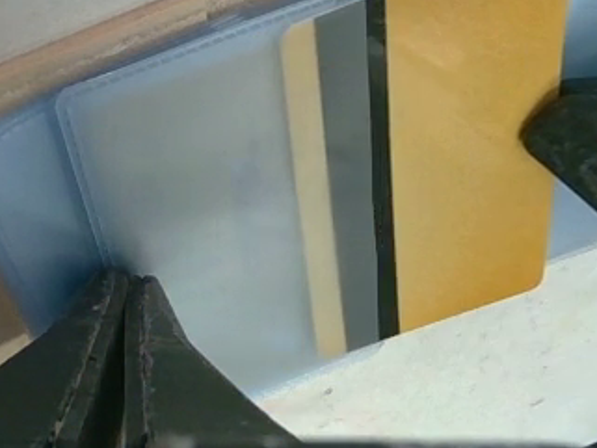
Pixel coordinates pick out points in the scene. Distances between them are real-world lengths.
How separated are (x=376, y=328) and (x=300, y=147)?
0.06 meters

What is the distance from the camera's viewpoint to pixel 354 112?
0.487ft

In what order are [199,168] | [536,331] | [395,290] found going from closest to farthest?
[199,168]
[395,290]
[536,331]

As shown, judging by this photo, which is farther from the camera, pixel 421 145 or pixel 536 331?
pixel 536 331

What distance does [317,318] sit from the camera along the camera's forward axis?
0.588ft

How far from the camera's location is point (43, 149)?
123 mm

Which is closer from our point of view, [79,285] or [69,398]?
[69,398]

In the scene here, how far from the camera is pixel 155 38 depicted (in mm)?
123

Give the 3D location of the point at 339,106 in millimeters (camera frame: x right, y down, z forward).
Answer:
(7, -21, 146)

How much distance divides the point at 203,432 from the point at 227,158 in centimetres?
7.2

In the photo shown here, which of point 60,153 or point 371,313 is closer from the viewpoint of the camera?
point 60,153

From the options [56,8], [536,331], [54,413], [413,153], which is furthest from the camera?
[536,331]

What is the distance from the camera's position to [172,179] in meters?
0.14

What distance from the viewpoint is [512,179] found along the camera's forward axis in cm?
17.5

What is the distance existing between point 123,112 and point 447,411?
0.594 ft

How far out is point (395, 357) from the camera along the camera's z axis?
9.14 inches

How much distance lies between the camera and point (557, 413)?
324 mm

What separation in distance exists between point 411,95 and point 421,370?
11.5 cm

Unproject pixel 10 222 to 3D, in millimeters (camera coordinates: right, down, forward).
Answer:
(-47, 0, 127)

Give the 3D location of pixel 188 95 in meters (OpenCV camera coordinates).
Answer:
(-0.018, -0.021, 0.131)

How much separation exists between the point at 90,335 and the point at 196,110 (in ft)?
0.15

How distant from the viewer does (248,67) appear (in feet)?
0.44

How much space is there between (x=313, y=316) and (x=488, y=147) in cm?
5.0
